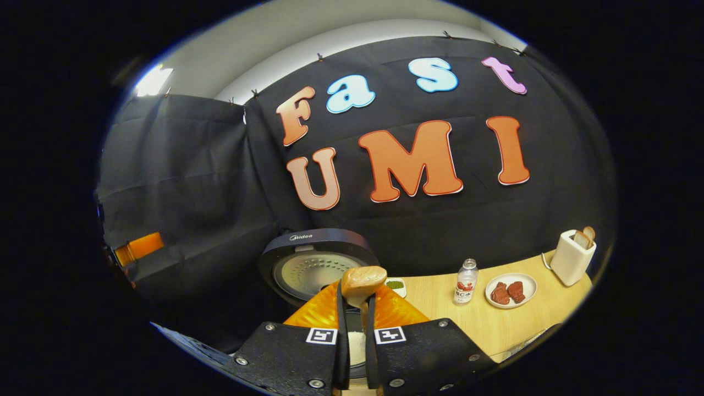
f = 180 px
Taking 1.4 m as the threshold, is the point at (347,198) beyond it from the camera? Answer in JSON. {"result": false}
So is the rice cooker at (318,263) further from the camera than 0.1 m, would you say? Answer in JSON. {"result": true}
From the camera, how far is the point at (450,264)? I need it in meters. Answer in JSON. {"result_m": 0.631}
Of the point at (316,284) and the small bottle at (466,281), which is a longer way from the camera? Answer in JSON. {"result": "small bottle at (466,281)"}
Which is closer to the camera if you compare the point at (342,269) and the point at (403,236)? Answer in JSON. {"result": "point at (342,269)"}
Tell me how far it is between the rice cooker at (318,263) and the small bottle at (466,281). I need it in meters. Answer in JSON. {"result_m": 0.415}
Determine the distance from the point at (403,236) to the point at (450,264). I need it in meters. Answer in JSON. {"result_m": 0.264}
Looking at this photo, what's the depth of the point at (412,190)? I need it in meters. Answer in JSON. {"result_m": 0.643}
